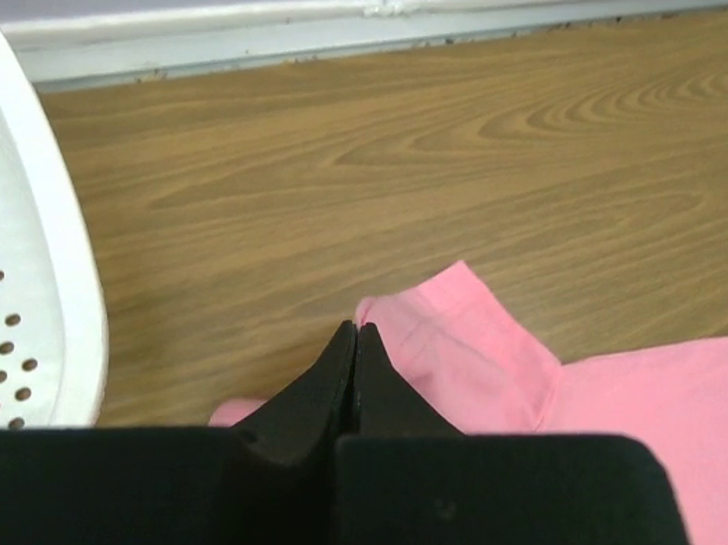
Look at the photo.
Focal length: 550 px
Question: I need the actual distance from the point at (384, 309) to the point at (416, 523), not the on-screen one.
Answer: It's about 25.0 centimeters.

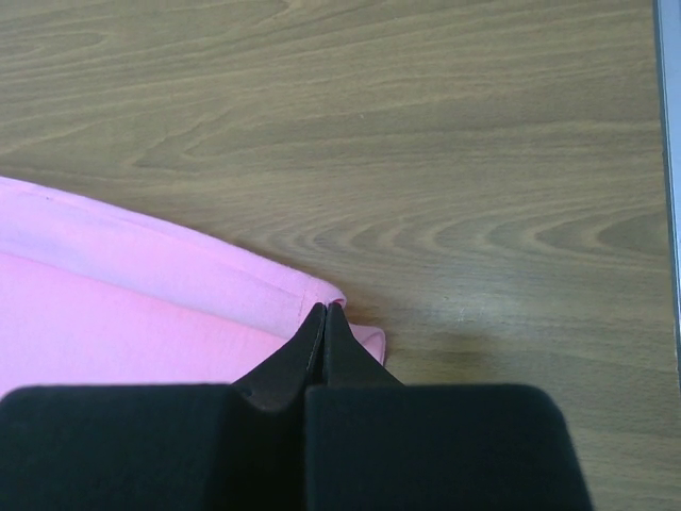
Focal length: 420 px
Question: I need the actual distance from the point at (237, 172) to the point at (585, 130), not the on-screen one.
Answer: It's about 19.7 centimeters.

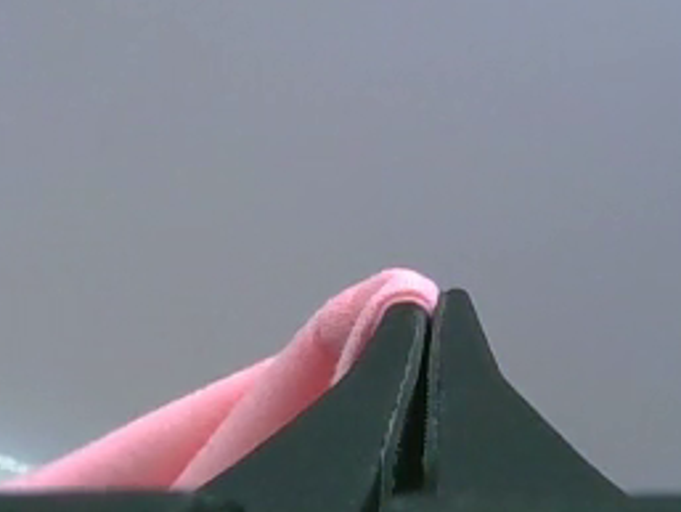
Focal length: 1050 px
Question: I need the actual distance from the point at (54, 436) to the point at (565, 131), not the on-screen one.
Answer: It's about 52.3 centimeters.

